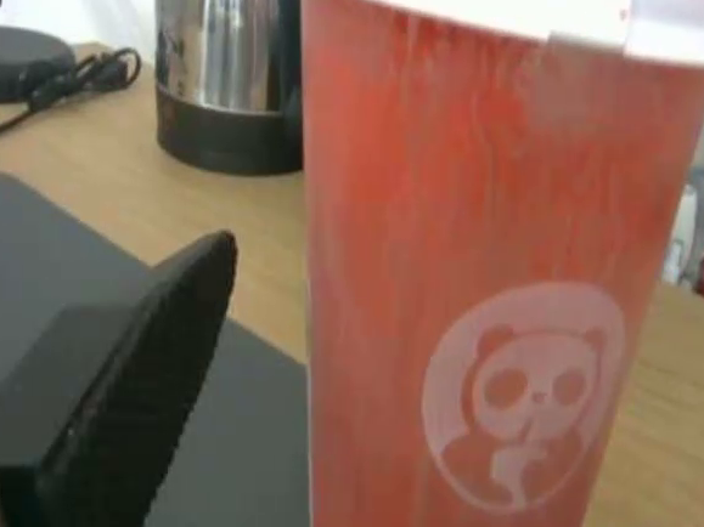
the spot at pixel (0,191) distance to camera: 17.6 inches
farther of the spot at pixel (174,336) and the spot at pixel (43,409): the spot at pixel (174,336)
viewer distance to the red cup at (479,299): 3.5 inches
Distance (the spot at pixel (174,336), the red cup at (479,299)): 2.0 inches
